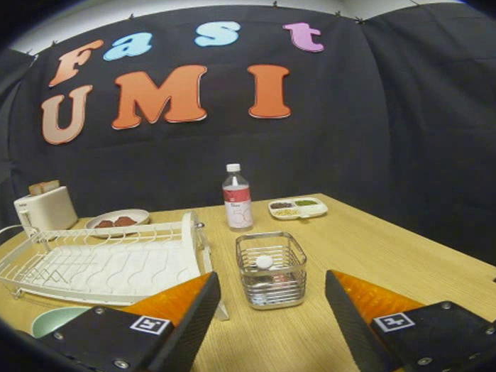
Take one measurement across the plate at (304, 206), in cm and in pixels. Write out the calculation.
Actual span ≈ 16.5 cm
Edges: (269, 210), (325, 205)
Span in pixels = √((325 - 269)² + (210 - 205)²) = 56 px
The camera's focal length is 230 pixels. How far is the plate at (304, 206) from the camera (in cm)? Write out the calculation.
Depth = focal length × actual span / span in pixels = 230 × 16.5 / 56 = 67.8 cm
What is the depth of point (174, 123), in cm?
69.9
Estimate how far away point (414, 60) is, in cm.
60.9
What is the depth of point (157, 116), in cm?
67.7
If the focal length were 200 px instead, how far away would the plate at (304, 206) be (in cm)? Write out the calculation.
Depth = focal length × actual span / span in pixels = 200 × 16.5 / 56 = 58.9 cm
